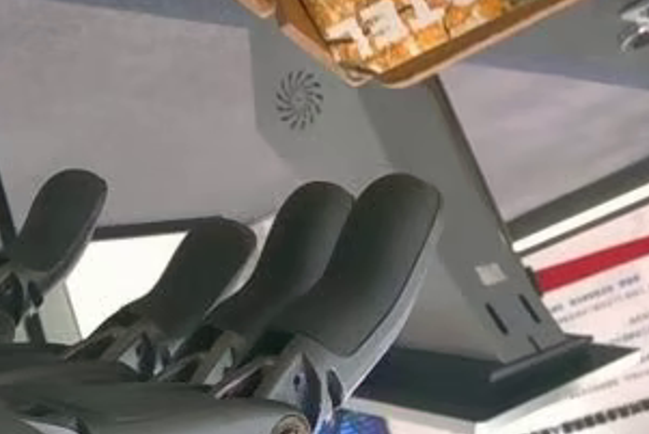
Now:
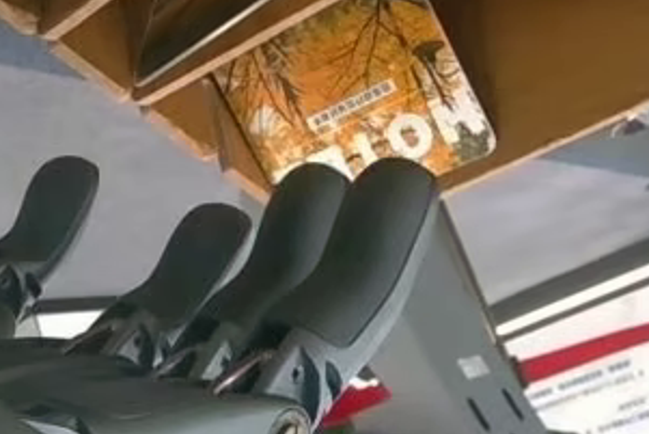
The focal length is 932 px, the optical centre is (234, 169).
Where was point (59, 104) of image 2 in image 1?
[70, 32]
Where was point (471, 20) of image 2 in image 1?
out of view
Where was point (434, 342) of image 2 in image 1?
[452, 252]
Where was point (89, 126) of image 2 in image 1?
[100, 53]
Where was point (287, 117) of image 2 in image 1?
out of view
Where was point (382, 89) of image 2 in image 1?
out of view
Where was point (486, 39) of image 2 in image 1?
out of view
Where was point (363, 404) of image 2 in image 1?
hidden
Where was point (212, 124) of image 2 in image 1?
out of view
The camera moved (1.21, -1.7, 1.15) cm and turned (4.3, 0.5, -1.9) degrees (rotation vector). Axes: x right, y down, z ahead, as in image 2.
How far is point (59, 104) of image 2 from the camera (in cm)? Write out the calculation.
Match in image 1: (70, 32)
Lens distortion: small
With the camera's turn undone = (70, 32) rotated by (-4.3, -0.5, 1.9) degrees = (66, 97)
Parallax in x = 66 − 59 = 7 px, too small to triangulate
Depth by eye ≈ 191.8 cm
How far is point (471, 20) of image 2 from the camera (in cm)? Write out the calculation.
Match in image 1: out of view, so can't triangulate
Depth by eye ≈ 19.6 cm
